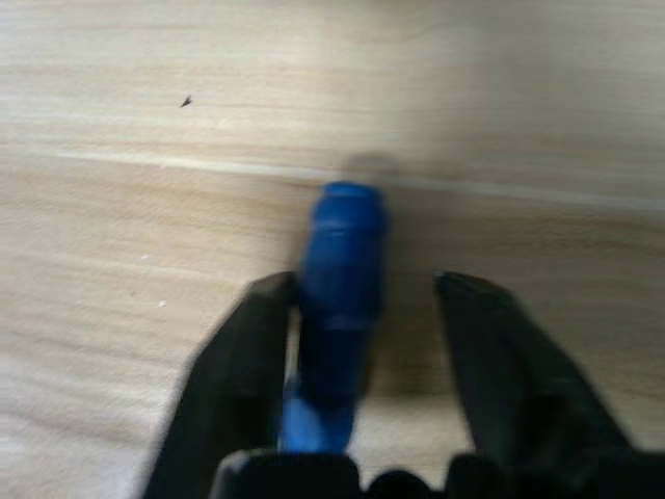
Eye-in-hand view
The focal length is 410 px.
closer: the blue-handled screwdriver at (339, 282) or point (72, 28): the blue-handled screwdriver at (339, 282)
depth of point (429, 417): 10.3 centimetres
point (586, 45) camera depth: 11.3 centimetres
